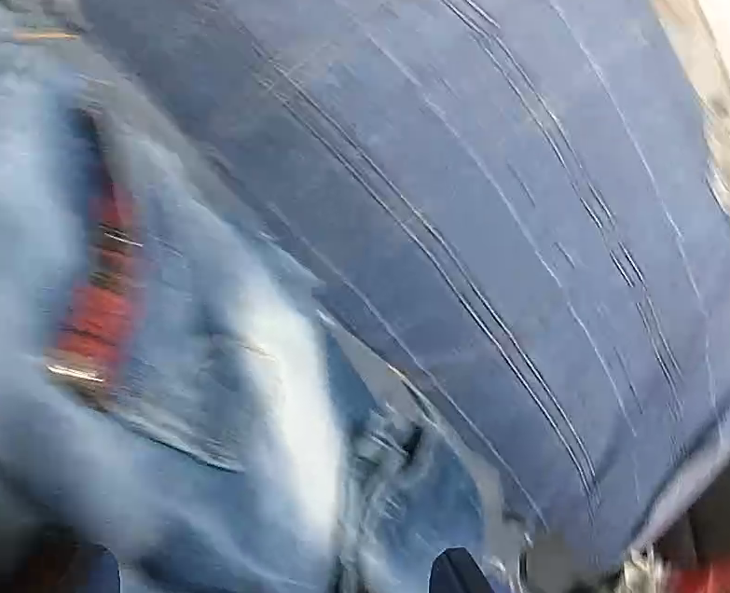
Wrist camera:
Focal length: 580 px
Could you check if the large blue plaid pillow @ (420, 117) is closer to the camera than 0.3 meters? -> No.
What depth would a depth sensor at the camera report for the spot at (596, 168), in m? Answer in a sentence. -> The distance from the camera to the spot at (596, 168) is 0.508 meters.
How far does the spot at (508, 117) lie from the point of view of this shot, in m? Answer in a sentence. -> In camera coordinates, the spot at (508, 117) has a depth of 0.467 meters.
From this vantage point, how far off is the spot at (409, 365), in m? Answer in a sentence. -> The spot at (409, 365) has a depth from the camera of 0.543 meters.
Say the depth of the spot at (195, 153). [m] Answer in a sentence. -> The spot at (195, 153) appears at a camera distance of 0.414 meters.
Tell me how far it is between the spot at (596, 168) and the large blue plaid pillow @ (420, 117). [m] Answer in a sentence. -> A straight line from the spot at (596, 168) to the large blue plaid pillow @ (420, 117) would be 0.183 meters long.
